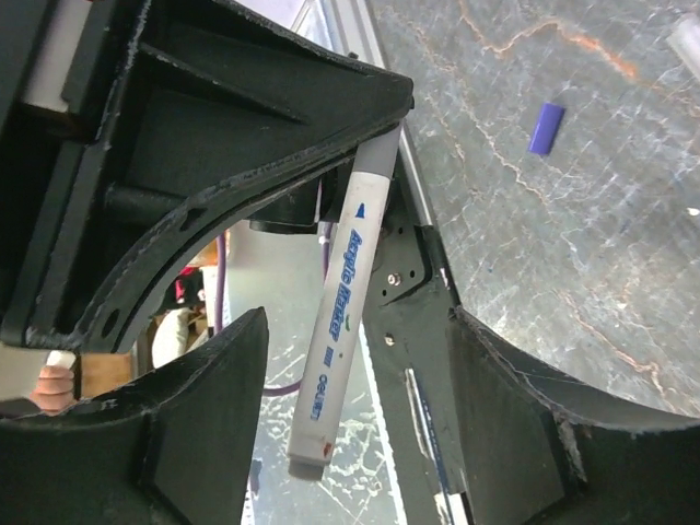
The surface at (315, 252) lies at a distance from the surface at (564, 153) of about 12.2 inches.
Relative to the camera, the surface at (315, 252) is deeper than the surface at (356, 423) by 3.4 inches.
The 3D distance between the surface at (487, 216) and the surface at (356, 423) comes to 9.4 inches.
